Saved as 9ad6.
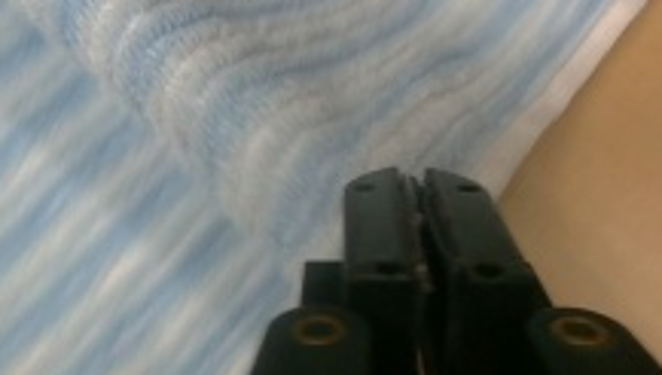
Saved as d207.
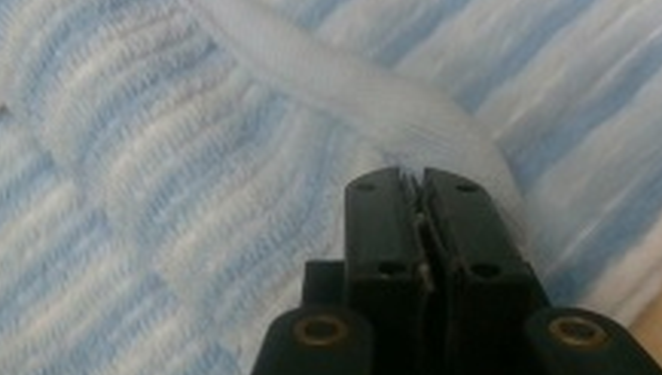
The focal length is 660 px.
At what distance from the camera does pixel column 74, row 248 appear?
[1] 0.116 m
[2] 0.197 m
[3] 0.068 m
1
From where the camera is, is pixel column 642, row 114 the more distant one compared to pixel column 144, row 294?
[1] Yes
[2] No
1
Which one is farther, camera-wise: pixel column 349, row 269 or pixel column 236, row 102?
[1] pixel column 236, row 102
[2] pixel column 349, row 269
1
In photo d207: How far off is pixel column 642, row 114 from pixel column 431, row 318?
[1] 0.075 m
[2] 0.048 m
1
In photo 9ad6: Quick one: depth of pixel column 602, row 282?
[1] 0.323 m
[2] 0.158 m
2
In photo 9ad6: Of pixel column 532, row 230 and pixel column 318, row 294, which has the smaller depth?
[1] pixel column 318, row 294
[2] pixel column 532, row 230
1
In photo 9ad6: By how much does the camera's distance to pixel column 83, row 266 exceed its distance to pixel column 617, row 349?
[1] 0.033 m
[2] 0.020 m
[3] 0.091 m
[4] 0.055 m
3
